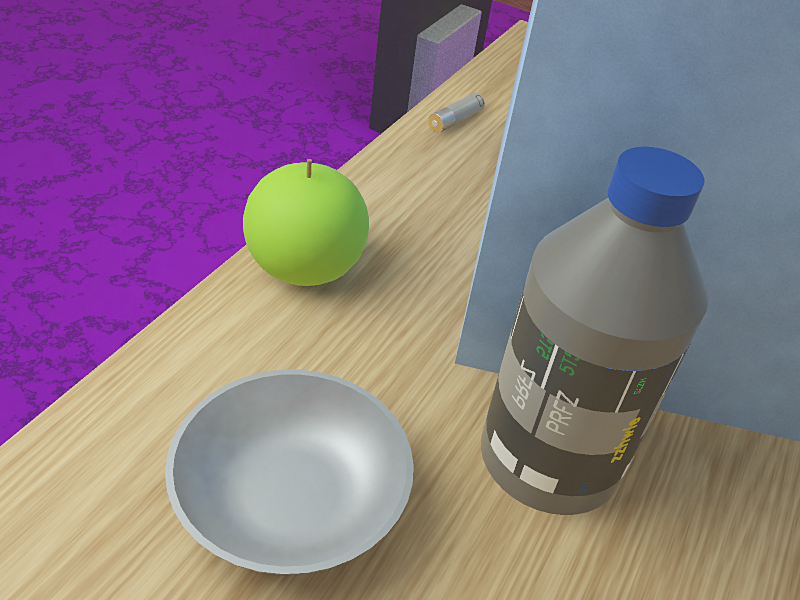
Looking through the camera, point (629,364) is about 302 millimetres away.
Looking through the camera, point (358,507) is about 354 millimetres away.
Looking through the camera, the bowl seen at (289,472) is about 365 millimetres away.
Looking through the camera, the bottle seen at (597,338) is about 297 millimetres away.
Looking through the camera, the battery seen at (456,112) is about 596 millimetres away.
